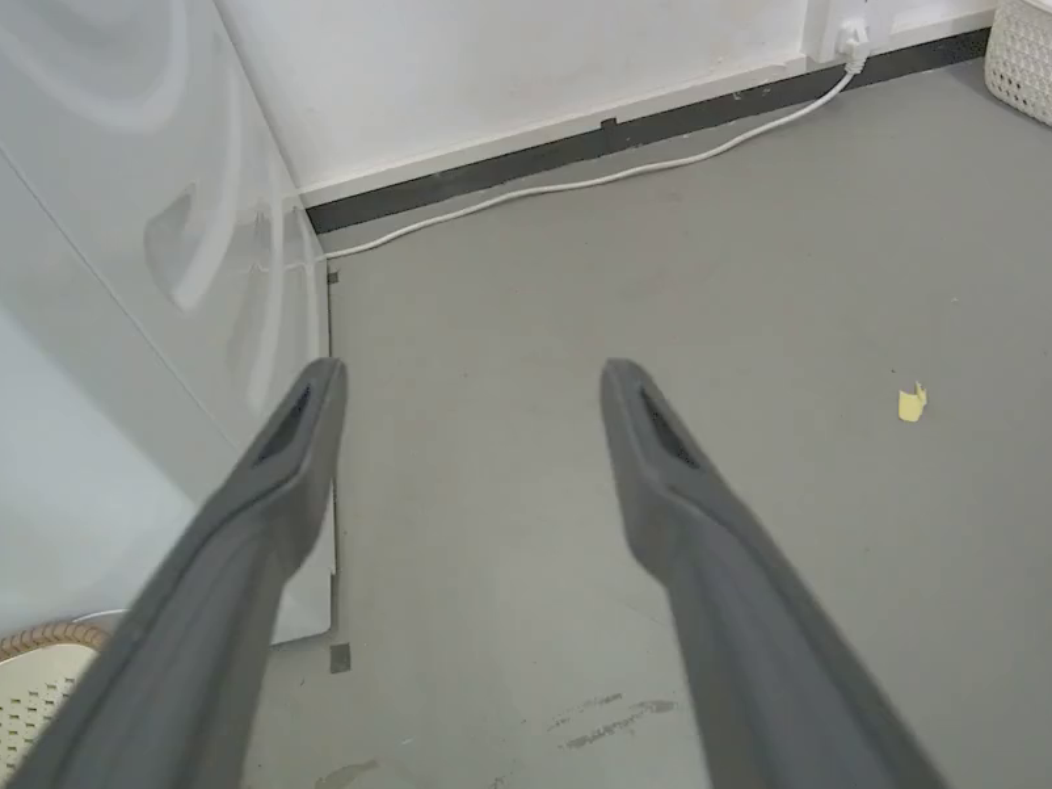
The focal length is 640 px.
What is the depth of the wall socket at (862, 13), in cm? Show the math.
True size: about 10.8 cm
Endpoints: (807, 13), (896, 13)
Size in the image = 896 - 807 = 89 px
Depth = focal length * true size / size in the image = 640 * 10.8 / 89 = 77.7 cm
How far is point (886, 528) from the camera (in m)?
0.471
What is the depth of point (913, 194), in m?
0.692
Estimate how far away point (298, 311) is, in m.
0.624
